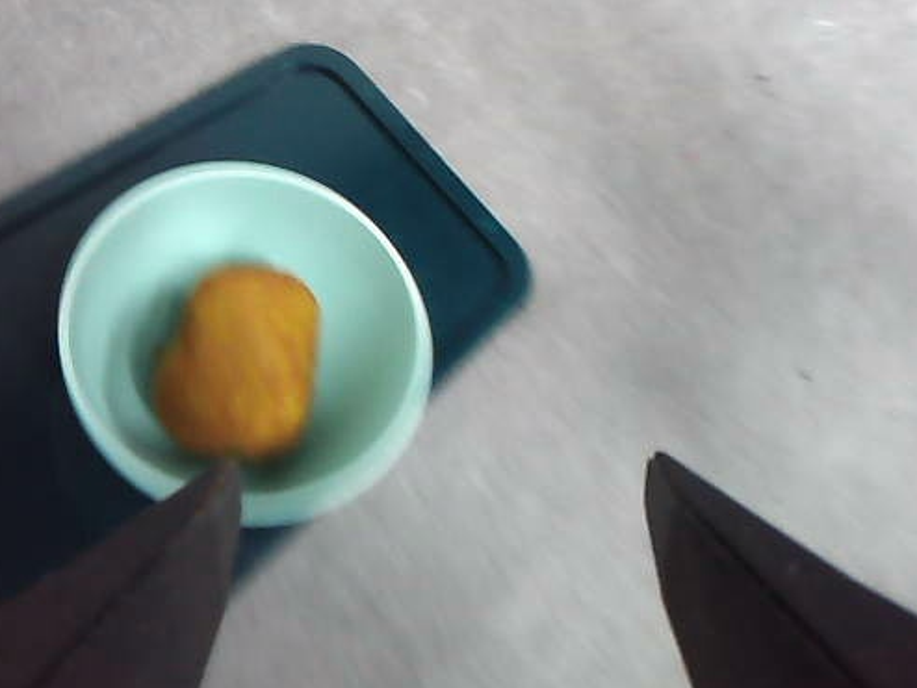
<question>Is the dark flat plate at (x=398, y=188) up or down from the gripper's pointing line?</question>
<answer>down</answer>
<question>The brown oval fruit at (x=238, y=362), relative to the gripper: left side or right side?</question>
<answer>left</answer>
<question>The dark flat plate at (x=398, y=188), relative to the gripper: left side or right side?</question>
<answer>left</answer>
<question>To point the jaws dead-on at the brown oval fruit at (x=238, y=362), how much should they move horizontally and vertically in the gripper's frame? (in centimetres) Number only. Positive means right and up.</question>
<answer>(-7.3, -5.7)</answer>
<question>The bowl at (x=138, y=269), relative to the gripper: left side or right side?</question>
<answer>left</answer>
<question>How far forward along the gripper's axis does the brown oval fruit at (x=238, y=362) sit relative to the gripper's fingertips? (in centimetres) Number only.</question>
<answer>15.6</answer>
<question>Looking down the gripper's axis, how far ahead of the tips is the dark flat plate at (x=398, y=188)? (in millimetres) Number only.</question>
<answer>281</answer>
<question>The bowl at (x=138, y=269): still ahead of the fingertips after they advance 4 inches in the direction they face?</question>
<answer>Yes.</answer>
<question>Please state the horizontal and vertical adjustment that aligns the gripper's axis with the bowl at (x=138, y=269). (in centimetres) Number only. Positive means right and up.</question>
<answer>(-11.3, -3.4)</answer>
